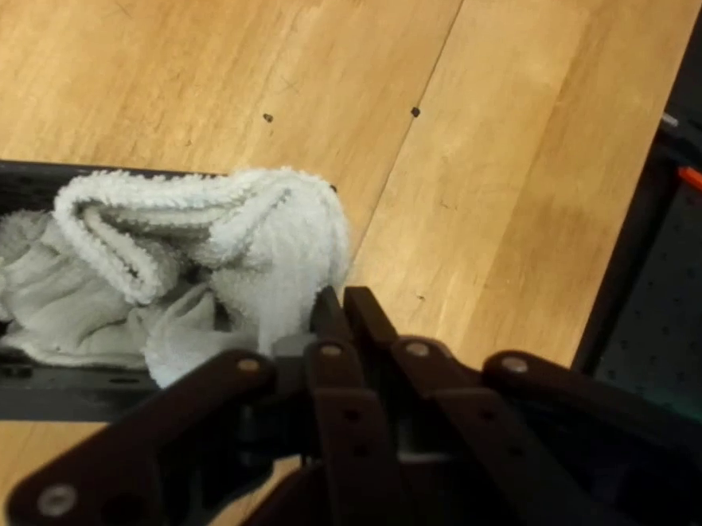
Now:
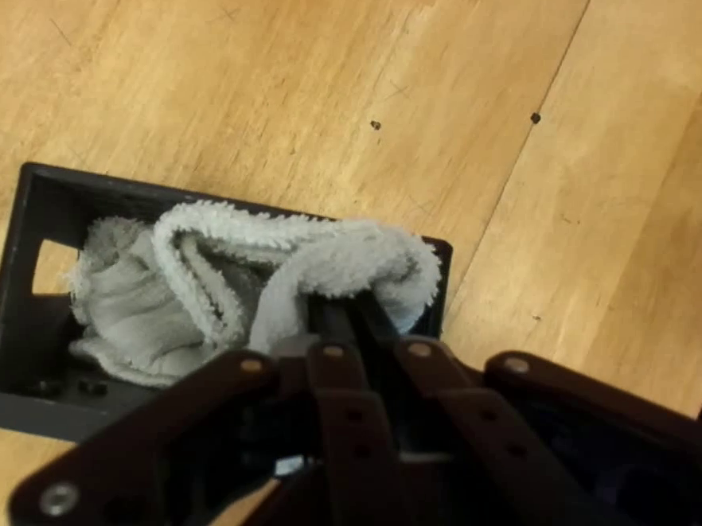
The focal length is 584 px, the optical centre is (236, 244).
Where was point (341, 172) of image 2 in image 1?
[235, 162]
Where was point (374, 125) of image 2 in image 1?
[266, 118]
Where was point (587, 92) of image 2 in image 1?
[461, 88]
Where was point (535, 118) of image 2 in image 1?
[415, 112]
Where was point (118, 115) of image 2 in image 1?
[13, 107]
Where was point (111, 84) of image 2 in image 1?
[6, 76]
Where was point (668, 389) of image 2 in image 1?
hidden
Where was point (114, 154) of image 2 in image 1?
[9, 146]
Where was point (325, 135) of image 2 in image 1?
[219, 127]
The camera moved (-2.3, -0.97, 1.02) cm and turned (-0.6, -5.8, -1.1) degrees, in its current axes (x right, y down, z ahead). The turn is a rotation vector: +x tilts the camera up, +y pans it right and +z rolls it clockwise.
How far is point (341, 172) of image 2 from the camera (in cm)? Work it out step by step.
Same point in image 1: (235, 162)
Lens distortion: small
With the camera's turn undone = (235, 162) rotated by (0.6, 5.8, 1.1) degrees = (296, 156)
Disparity in x = 296 - 341 = -45 px
Pixels from centre = 296 - 236 = 60 px
Depth = (focal length * move right - pixels from centre * move ahead) / disparity = (584 * (-2.3) - 60 * 1.02) / (-45) = (-1343.2 - 61.2) / (-45) = -1404.4 / (-45) = 31.2 cm
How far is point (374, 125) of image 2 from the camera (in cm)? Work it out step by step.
Same point in image 1: (266, 118)
Lens distortion: small
With the camera's turn undone = (266, 118) rotated by (0.6, 5.8, 1.1) degrees = (328, 111)
Disparity in x = 328 - 374 = -46 px
Pixels from centre = 328 - 236 = 92 px
Depth = (focal length * move right - pixels from centre * move ahead) / disparity = (584 * (-2.3) - 92 * 1.02) / (-46) = (-1343.2 - 93.84) / (-46) = -1437.04 / (-46) = 31.2 cm
